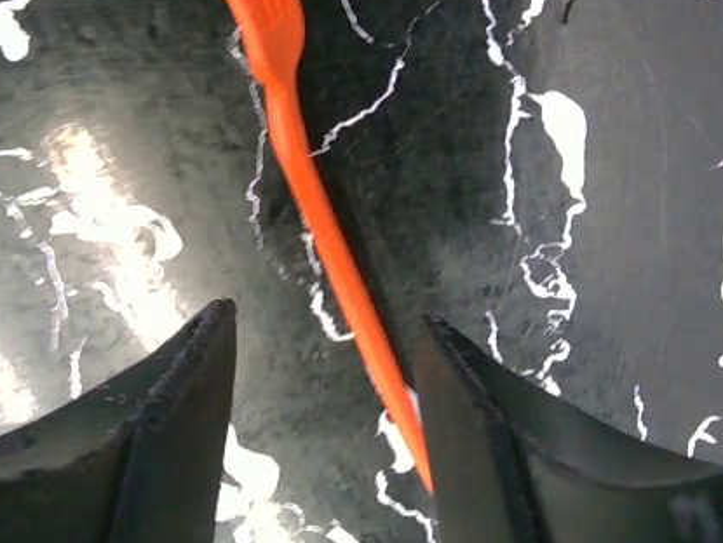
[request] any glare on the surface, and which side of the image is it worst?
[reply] Yes, worst on the left
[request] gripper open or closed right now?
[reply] Open
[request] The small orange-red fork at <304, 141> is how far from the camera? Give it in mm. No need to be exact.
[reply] 149
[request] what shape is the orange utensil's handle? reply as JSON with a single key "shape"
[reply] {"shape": "long, thin and straight"}
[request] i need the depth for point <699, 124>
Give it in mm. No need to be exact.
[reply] 155
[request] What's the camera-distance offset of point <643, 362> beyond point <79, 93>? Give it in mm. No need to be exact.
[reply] 41
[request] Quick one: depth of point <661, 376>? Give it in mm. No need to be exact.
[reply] 189
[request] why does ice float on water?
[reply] Ice is less dense than liquid water, so it floats.
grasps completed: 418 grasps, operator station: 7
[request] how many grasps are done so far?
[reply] 418 grasps
